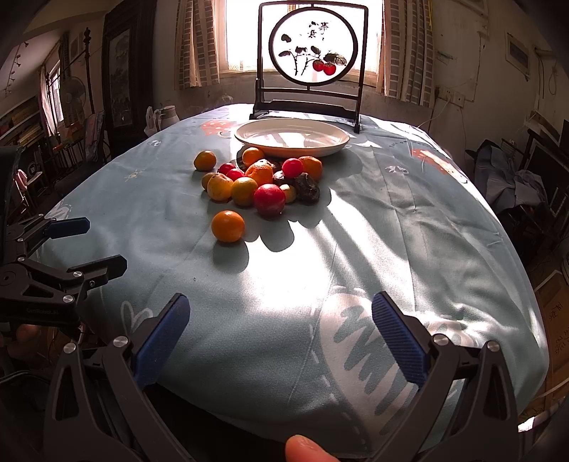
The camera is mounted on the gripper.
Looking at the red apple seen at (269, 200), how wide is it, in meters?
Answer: 0.038 meters
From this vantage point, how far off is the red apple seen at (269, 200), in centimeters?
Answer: 25.2 centimeters
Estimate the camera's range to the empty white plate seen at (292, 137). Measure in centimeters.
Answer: 49.8 centimeters
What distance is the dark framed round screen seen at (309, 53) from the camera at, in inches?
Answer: 20.6 inches
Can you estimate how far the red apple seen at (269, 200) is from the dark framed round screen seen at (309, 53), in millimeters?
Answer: 608 millimeters
